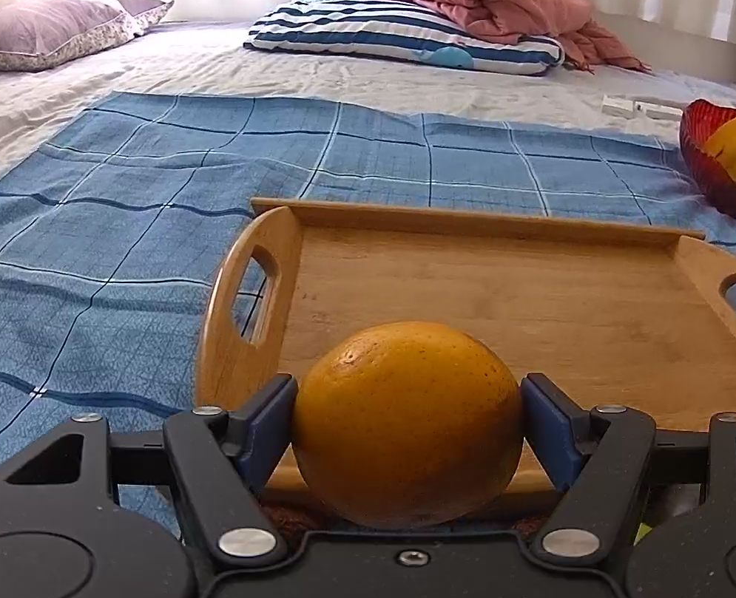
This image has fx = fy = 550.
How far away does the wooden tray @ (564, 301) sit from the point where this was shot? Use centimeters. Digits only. 34
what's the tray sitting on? it's on a blue checked cloth spread over a bed.
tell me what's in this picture a black robot gripper holds a round orange-yellow fruit in front of a wooden tray on a blue checked cloth, with pillows and a red bowl further back on the bed.
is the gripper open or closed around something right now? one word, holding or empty holding
